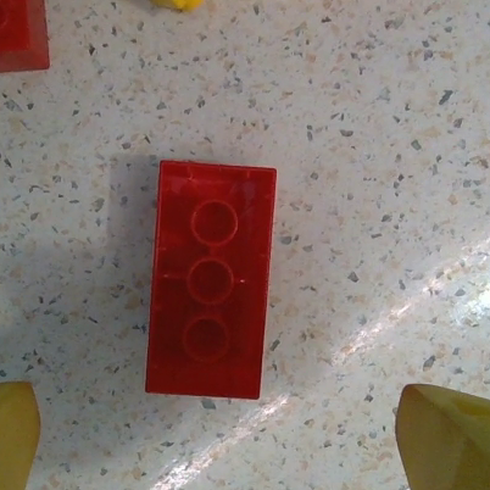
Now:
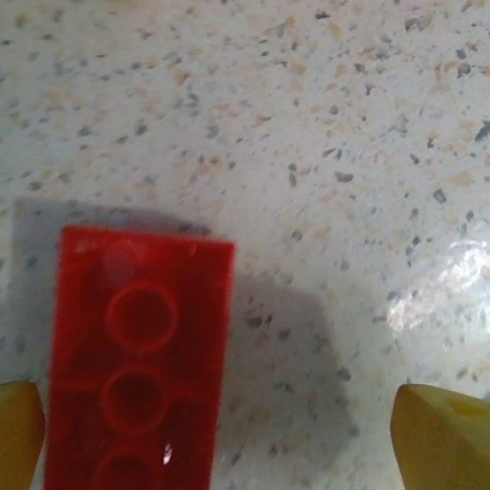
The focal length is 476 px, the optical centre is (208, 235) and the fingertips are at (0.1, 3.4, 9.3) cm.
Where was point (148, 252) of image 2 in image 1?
[217, 177]
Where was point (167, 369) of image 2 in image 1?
[232, 260]
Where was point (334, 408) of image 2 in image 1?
[346, 303]
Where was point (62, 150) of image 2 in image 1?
[145, 119]
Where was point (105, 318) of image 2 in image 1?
[190, 222]
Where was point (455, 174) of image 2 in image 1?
[426, 129]
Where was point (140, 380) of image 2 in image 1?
[213, 267]
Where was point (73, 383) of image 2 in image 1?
[166, 274]
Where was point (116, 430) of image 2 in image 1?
[198, 302]
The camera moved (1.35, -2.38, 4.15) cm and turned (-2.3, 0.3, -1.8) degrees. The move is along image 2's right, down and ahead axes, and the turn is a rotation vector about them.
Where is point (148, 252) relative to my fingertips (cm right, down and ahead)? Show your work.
Match in image 1: (217, 177)
Lens distortion: small
With the camera's turn undone = (217, 177) rotated by (2.3, -0.3, 1.8) degrees = (217, 158)
Shift in y = 158 - 252 = -94 px
Pixels from centre = 158 - 235 = -77 px
Depth = (focal length × move down - pixels from centre × move ahead) / shift = (476 × (-2.38) - (-77) × 4.15) / (-94) = (-1132.88 - (-319.55)) / (-94) = -813.33 / (-94) = 8.7 cm
Right of the camera = (x - centre x) × depth / focal length = (148 - 208) × 8.7 / 476 = -1.1 cm
Down from the camera = (y - centre y) × depth / focal length = (252 - 235) × 8.7 / 476 = 0.3 cm
Offset = (right, down, depth) - fingertips = (-1.1, 0.3, 8.7) - (0.1, 3.4, 9.3) = (-1.2, -3.1, -0.6) cm
Between the fingers? no
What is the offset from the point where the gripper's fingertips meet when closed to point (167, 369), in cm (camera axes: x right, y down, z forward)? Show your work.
Match in image 1: (232, 260)
Lens distortion: small
With the camera's turn undone = (232, 260) rotated by (2.3, -0.3, 1.8) degrees = (229, 242)
Shift in y = 242 - 369 = -127 px
Pixels from centre = 242 - 235 = 7 px
Depth = (focal length × move down - pixels from centre × move ahead) / shift = (476 × (-2.38) - 7 × 4.15) / (-127) = (-1132.88 - 29.05) / (-127) = -1161.93 / (-127) = 9.1 cm
Right of the camera = (x - centre x) × depth / focal length = (167 - 208) × 9.1 / 476 = -0.8 cm
Down from the camera = (y - centre y) × depth / focal length = (369 - 235) × 9.1 / 476 = 2.6 cm
Offset = (right, down, depth) - fingertips = (-0.8, 2.6, 9.1) - (0.1, 3.4, 9.3) = (-0.9, -0.8, -0.2) cm
Between the fingers? yes
